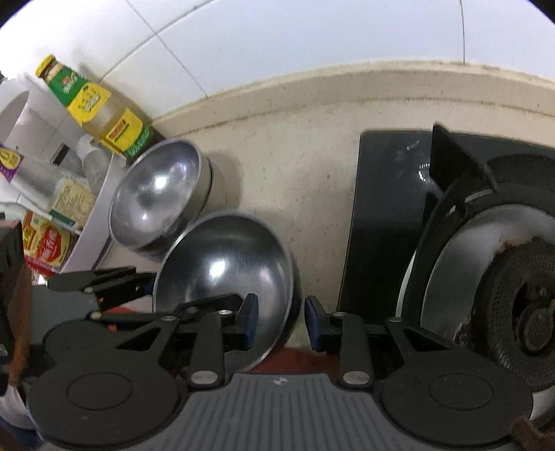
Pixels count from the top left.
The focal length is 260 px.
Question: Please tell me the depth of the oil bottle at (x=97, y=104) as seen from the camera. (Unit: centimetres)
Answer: about 24.6 centimetres

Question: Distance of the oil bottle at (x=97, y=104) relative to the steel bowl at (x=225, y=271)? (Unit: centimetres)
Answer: about 29.7 centimetres

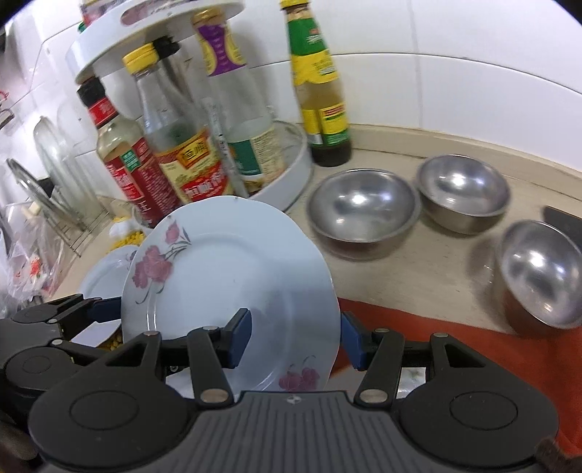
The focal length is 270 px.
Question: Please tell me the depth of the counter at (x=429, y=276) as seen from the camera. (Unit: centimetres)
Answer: about 23.3 centimetres

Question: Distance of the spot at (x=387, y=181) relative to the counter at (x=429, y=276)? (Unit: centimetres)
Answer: about 10.7 centimetres

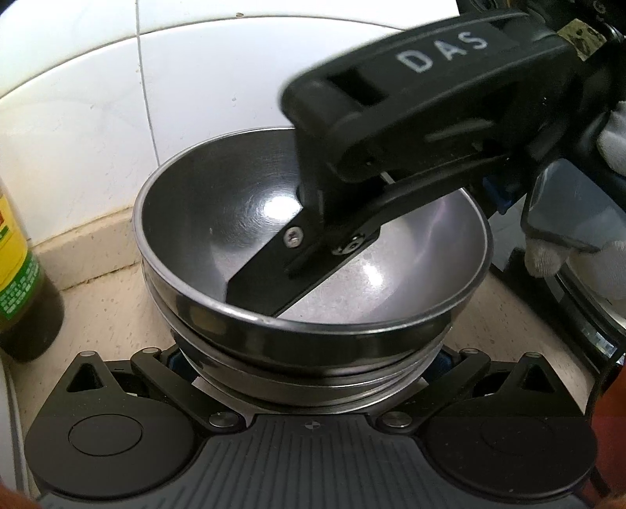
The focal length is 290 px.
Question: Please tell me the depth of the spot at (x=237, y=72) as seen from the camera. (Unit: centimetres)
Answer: about 18.0 centimetres

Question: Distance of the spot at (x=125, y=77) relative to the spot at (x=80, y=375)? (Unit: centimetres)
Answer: about 19.4 centimetres

